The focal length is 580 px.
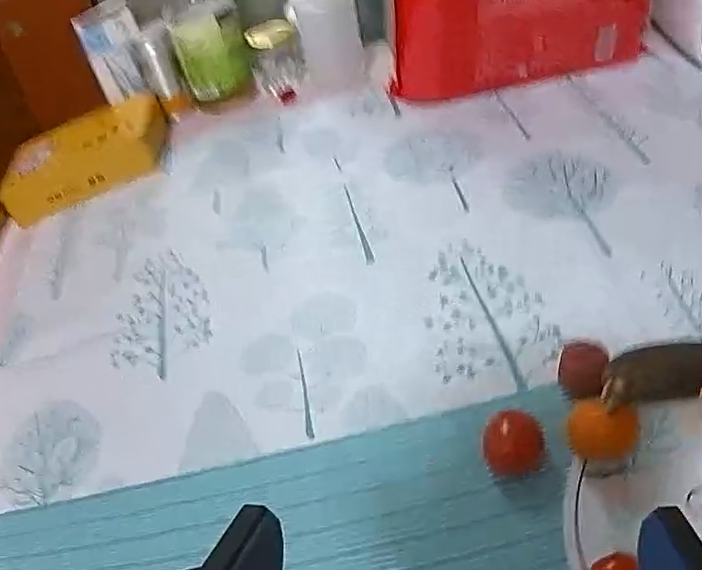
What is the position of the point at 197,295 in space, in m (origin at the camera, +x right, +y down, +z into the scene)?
(-0.116, 0.006, 0.427)

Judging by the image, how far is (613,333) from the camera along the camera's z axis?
33.5 centimetres

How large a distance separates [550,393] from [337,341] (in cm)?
13.8

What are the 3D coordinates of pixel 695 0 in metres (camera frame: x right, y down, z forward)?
(0.342, -0.319, 0.480)

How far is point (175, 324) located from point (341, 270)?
0.420 feet

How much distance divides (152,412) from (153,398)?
1.1 cm

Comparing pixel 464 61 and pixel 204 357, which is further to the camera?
pixel 464 61

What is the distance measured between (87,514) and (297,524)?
5.73 inches

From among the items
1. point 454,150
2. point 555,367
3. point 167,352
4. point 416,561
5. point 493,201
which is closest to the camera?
point 416,561

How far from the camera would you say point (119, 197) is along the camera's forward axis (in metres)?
0.547

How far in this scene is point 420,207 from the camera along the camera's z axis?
44.5 centimetres

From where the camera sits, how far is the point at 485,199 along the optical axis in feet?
1.435

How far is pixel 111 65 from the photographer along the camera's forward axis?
0.596m

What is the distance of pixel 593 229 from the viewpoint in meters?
0.397

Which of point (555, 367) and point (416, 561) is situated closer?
point (416, 561)

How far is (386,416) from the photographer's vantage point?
329 millimetres

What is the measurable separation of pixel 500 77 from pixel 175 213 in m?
0.327

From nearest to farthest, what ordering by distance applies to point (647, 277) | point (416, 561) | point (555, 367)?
point (416, 561), point (555, 367), point (647, 277)

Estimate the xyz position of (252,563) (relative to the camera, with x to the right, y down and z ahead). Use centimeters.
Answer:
(-1.9, 4.9, 9.5)

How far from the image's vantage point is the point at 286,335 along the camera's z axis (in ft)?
1.260

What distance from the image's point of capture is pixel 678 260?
364 mm

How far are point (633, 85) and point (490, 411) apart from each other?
41.1 cm
